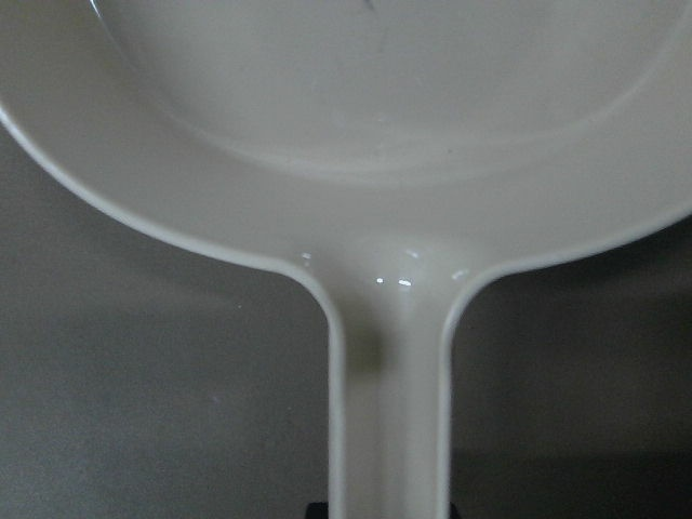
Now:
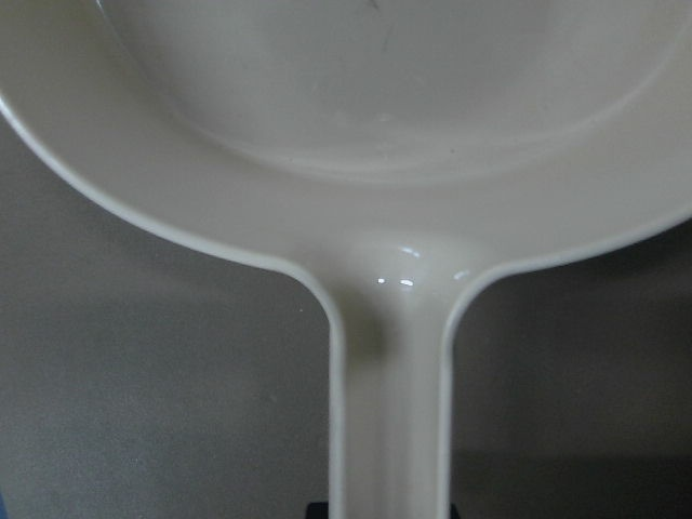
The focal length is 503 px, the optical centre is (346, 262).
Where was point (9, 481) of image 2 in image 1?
out of view
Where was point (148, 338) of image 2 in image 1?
[80, 340]
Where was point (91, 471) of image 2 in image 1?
[27, 482]
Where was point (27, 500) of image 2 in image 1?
out of view
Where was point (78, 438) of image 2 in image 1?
[11, 447]
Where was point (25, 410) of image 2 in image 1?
out of view
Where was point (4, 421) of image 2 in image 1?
out of view
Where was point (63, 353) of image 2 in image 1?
out of view
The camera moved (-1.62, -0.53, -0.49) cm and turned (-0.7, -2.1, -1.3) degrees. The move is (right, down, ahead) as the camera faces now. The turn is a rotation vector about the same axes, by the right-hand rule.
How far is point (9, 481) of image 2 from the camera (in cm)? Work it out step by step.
In image 1: out of view, so can't triangulate
Estimated depth ~ 22.9 cm
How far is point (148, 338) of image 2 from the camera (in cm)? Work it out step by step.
In image 1: (80, 340)
Lens distortion: small
Corrected for the turn = (80, 340) rotated by (0.7, 2.1, 1.3) degrees = (102, 327)
Parallax in x = 102 - 148 = -46 px
Pixels from centre = 102 - 346 = -244 px
Depth = (focal length * move right - pixels from centre * move ahead) / parallax = (503 * (-1.62) - (-244) * (-0.49)) / (-46) = (-814.86 - 119.56) / (-46) = -934.42 / (-46) = 20.3 cm
